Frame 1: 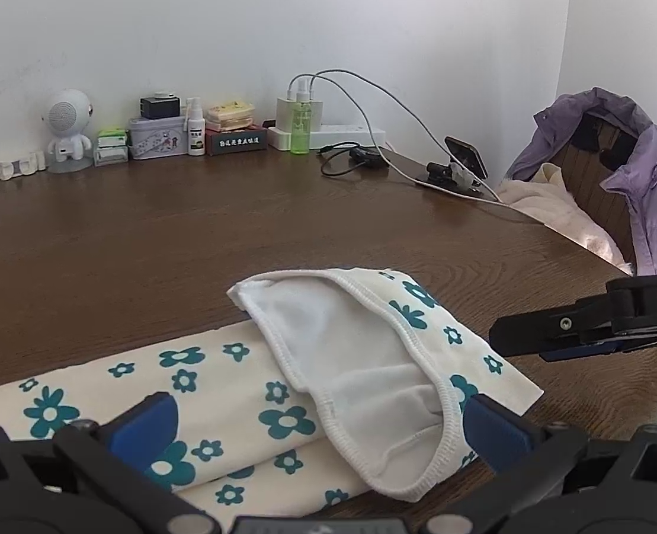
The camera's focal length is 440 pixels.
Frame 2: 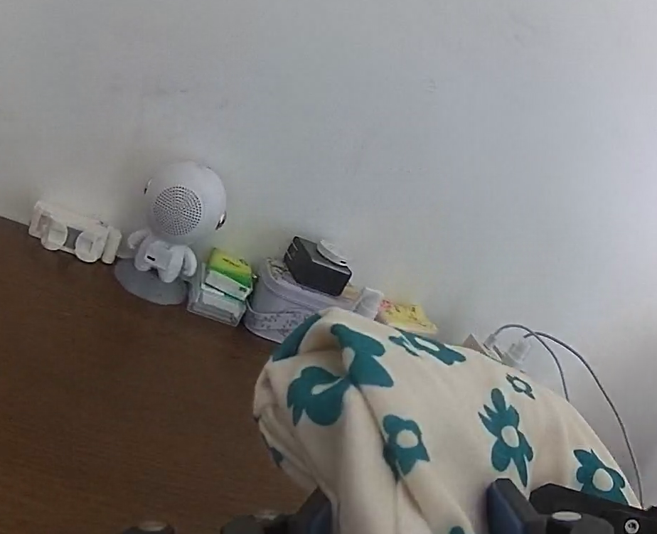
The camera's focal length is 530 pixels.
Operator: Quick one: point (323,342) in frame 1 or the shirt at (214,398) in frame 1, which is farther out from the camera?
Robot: Point (323,342) in frame 1.
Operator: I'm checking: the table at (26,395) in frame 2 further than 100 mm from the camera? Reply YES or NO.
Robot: YES.
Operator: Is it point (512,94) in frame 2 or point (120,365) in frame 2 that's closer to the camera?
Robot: Point (120,365) in frame 2.
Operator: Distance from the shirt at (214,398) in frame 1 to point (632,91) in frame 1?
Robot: 1313 mm.
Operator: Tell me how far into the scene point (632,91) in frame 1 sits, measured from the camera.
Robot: 957 mm.
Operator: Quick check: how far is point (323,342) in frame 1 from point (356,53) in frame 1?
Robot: 761 mm.
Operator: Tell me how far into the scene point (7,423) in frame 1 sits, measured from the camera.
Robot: 167 mm.
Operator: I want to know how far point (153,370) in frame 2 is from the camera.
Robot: 353 mm.
